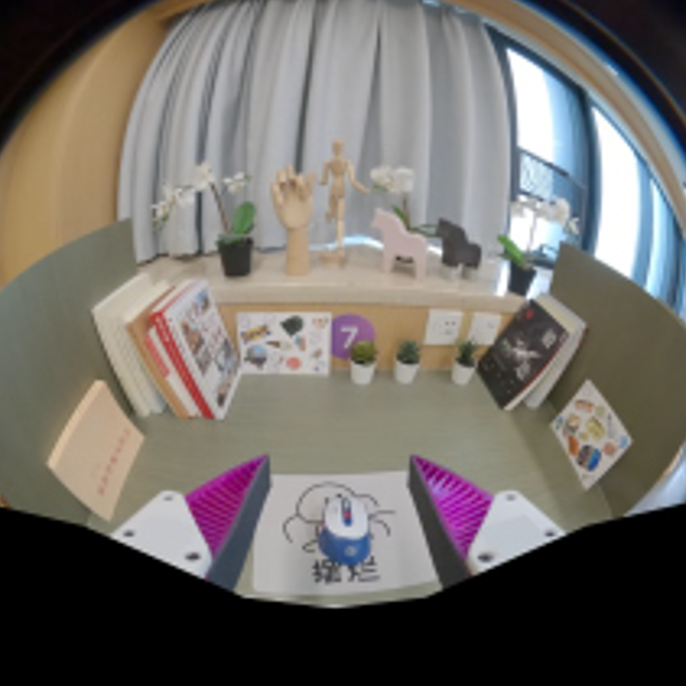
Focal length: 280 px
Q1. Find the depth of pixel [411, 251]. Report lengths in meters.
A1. 0.631 m

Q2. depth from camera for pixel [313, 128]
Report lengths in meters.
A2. 0.679 m

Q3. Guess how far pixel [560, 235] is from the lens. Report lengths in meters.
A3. 1.068 m

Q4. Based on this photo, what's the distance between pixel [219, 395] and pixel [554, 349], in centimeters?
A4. 71.7 cm

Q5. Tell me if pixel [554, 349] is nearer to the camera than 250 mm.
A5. no

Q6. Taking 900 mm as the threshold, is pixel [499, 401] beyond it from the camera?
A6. no

